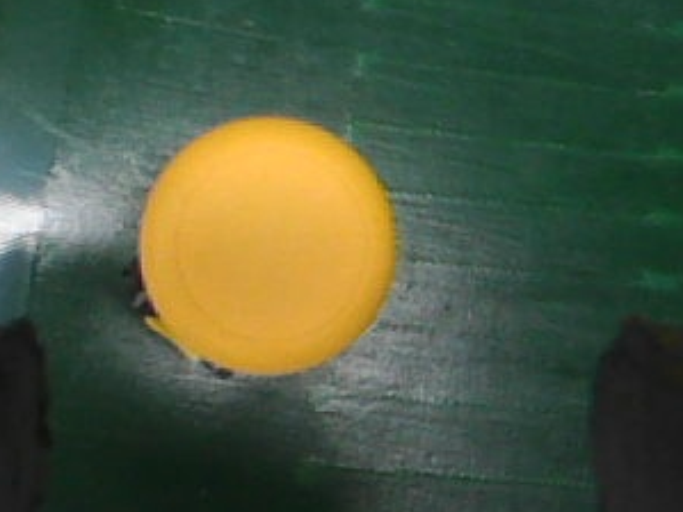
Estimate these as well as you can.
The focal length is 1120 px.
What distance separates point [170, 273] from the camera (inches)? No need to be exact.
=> 6 inches
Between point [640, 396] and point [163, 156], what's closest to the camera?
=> point [640, 396]
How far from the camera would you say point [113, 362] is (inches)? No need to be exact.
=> 9 inches
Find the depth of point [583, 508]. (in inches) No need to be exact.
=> 10 inches
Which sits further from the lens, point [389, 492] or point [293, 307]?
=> point [389, 492]
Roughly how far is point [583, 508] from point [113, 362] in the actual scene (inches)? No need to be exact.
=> 4 inches
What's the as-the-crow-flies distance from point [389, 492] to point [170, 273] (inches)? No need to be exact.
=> 4 inches
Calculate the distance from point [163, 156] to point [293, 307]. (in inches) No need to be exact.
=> 3 inches
